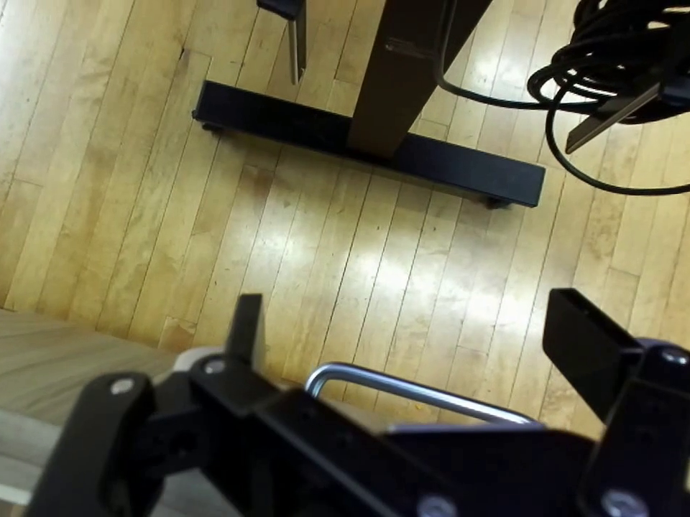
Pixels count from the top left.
- distance camera to the surface at column 141, row 164 (cm): 94.6
- the surface at column 573, row 350 observed depth (cm): 14.8
- closer to camera (the surface at column 146, row 434 vs the surface at column 361, row 259): surface at column 146, row 434
- estimated depth of the surface at column 471, row 67 (cm): 103.3
